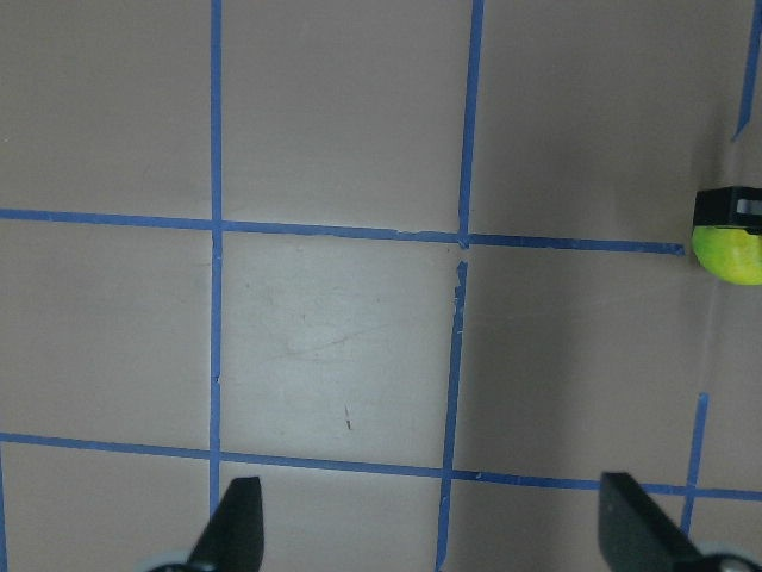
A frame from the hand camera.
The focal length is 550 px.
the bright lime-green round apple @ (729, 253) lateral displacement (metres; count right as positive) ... 0.27
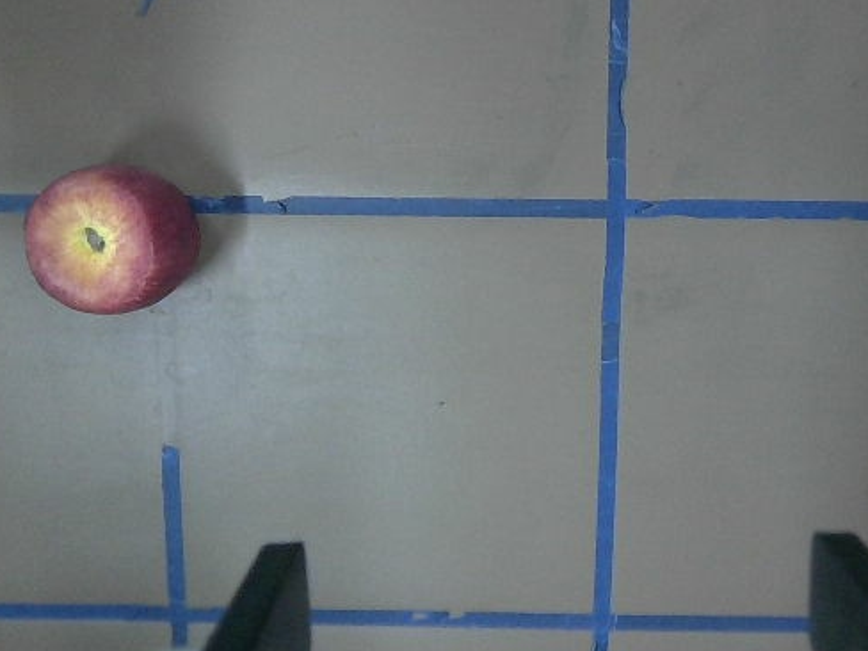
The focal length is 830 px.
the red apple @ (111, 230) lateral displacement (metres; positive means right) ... -0.19
